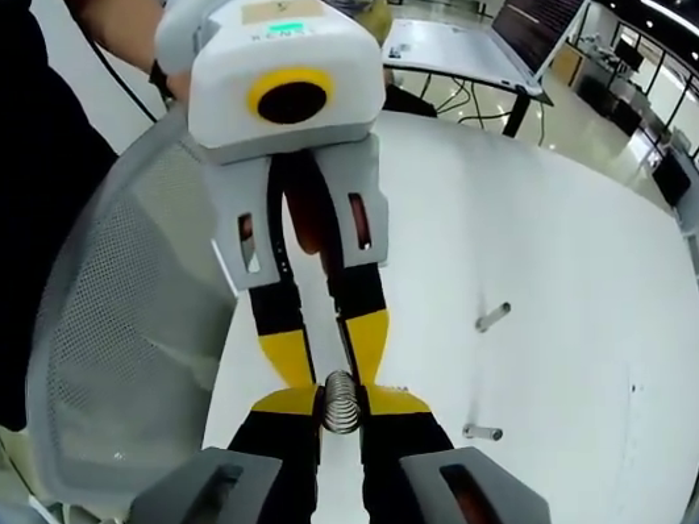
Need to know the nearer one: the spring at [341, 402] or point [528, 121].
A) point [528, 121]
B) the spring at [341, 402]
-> B) the spring at [341, 402]
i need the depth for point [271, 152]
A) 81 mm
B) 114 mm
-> B) 114 mm
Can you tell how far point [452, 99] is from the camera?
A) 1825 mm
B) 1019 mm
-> A) 1825 mm
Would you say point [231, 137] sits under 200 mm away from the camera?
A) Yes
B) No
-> A) Yes
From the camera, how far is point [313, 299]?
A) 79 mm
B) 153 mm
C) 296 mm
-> C) 296 mm
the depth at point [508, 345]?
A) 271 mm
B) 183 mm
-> A) 271 mm
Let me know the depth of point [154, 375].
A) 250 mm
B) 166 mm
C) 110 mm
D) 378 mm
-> A) 250 mm
